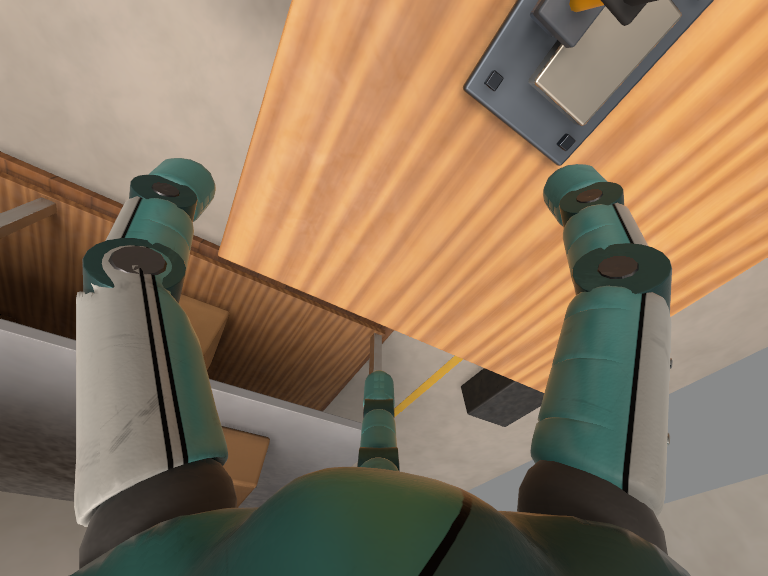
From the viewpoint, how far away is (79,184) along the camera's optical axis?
3.945ft

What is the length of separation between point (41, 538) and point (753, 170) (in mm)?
4012

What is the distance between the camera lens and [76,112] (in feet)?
3.43

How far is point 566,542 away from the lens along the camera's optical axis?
3.6 centimetres

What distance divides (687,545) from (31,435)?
5915 millimetres

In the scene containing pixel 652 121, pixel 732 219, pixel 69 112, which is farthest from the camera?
pixel 69 112

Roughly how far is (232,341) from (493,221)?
1634 millimetres

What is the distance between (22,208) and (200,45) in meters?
0.90

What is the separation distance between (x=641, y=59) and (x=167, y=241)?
0.48 m

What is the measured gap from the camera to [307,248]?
1.654 feet

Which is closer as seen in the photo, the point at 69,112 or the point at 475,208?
the point at 475,208

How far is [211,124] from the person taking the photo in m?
1.07

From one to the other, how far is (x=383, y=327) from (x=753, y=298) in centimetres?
204.8

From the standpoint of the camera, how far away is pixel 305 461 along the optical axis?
1.32 m

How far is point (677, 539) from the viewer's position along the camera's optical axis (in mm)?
3471

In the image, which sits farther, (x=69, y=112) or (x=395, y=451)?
(x=69, y=112)

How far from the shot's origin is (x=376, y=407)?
6.44 inches

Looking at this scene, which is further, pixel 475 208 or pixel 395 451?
pixel 475 208

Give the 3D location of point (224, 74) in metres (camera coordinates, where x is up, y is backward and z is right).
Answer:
(0.720, -0.983, -0.538)

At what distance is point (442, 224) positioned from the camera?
47.9 cm

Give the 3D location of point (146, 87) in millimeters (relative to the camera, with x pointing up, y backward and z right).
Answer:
(690, -1003, -817)

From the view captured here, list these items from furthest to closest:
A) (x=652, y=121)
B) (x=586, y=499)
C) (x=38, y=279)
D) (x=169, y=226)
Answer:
(x=38, y=279) → (x=652, y=121) → (x=169, y=226) → (x=586, y=499)

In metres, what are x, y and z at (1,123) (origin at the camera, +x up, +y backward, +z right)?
(0.601, -1.066, -1.398)
